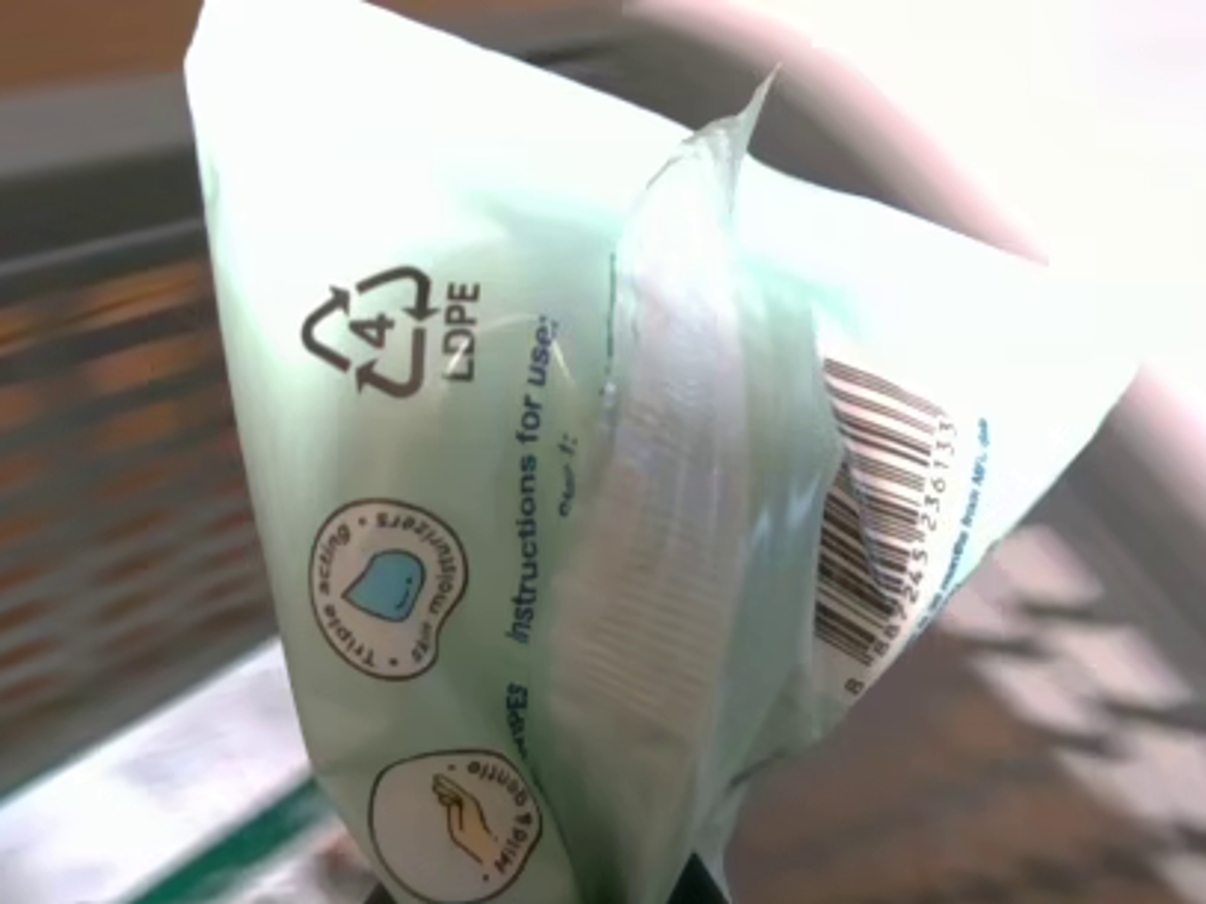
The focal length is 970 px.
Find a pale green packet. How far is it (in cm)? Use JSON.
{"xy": [608, 567], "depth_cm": 8.1}
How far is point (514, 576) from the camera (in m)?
0.08
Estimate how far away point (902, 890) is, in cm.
32.5
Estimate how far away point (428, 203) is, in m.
0.08
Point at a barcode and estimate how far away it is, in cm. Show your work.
Location: (887, 490)
Endpoints: (879, 657), (889, 384)
Apparent size = √((889 - 879)² + (657 - 384)²) = 273 px
Actual size ≈ 2.7 cm
Distance from the camera = focal length · actual size / apparent size = 970 · 2.7 / 273 = 9.6 cm
